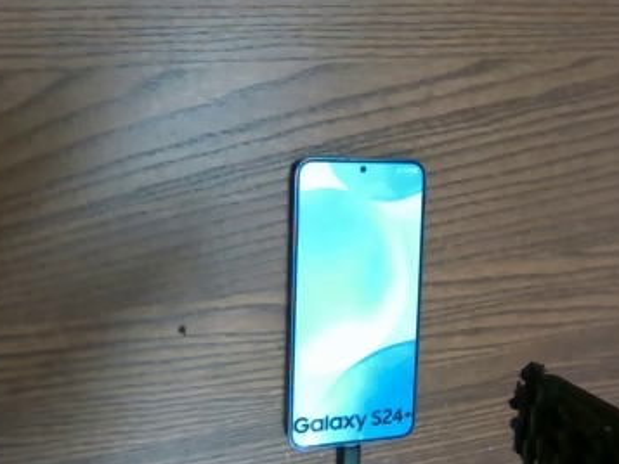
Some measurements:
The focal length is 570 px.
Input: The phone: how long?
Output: About 15.6 cm, I think.
